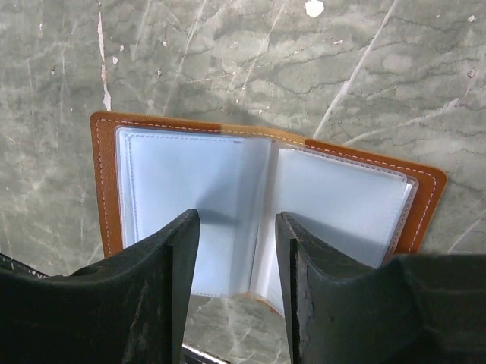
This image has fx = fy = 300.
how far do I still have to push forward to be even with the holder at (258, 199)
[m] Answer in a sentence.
Counting only the direction the gripper points, the holder at (258, 199) is ahead of the jaw tips by 0.007 m.
